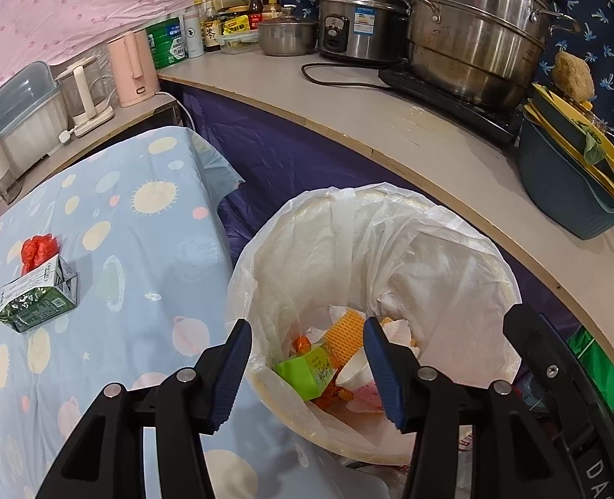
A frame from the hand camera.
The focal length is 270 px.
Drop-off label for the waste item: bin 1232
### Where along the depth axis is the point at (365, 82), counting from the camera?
469 millimeters

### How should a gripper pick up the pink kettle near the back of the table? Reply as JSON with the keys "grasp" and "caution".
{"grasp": "hold it firmly by the handle and keep it upright", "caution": "it may contain hot water, so avoid tilting it"}

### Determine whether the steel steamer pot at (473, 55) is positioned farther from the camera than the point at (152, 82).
no

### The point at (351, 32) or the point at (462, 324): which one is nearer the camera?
the point at (462, 324)

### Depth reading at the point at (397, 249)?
300 millimeters

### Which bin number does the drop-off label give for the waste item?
Bin 1232

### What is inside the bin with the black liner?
The bin's liner is whitish, not black, and it holds some colourful rubbish.

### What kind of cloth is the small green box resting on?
A light blue patterned tablecloth

